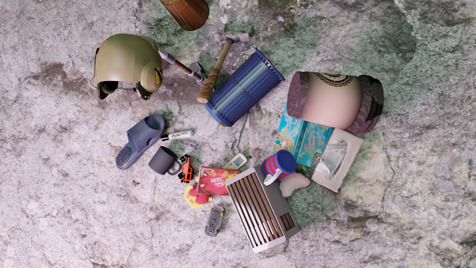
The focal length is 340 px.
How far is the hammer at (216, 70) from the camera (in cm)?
113.2
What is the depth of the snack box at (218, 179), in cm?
112.7
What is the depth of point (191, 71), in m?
1.06
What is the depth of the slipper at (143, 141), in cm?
124.9
